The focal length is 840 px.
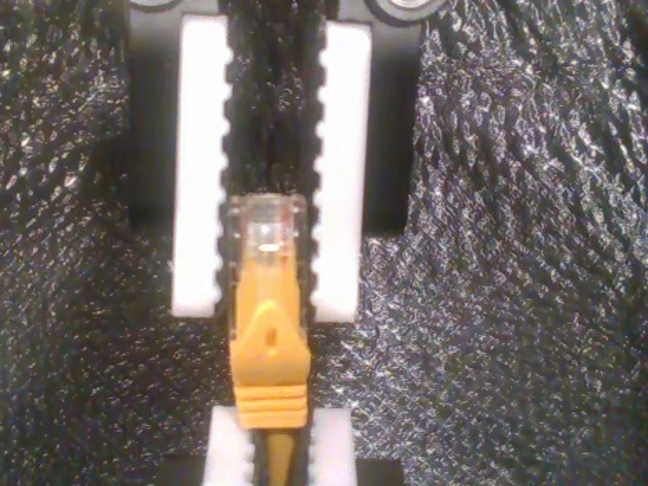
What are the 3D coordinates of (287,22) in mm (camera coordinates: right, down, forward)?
(-17, -103, 396)

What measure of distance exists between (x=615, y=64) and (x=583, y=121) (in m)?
0.032

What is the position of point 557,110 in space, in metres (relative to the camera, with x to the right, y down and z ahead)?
(0.110, -0.062, 0.405)

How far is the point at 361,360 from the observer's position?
15.01 inches

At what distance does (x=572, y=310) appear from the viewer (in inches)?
15.47

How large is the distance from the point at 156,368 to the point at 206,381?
0.075ft

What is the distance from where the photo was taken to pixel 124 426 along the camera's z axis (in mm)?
367

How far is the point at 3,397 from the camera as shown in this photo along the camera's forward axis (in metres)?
0.364

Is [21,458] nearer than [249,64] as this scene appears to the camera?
Yes

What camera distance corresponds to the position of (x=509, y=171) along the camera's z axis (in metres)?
0.399

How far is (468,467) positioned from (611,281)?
10.8cm

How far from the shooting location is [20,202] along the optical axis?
37.4 cm

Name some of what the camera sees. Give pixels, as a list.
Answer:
- plug (267, 261)

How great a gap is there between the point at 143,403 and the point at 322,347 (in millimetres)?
83

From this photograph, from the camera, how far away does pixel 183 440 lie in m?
0.224

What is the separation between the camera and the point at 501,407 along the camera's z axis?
384 mm
